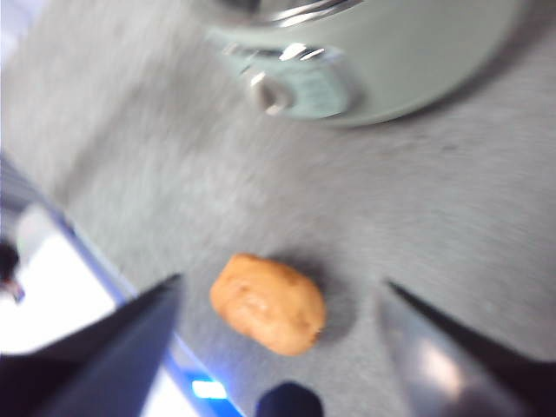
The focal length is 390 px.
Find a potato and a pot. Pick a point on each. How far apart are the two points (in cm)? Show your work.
Potato: pixel (268, 303), depth ≈ 26.8 cm
Pot: pixel (383, 62), depth ≈ 24.4 cm
Offset in the image plane ≈ 17.2 cm
Depth offset = 26.8 − 24.4 = 2.4 cm
Total distance = √(offset in the image plane² + depth offset²) = √(17.2² + 2.4²) = 17.4 cm
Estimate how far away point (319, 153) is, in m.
0.346
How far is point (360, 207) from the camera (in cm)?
31.1
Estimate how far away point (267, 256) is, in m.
0.335
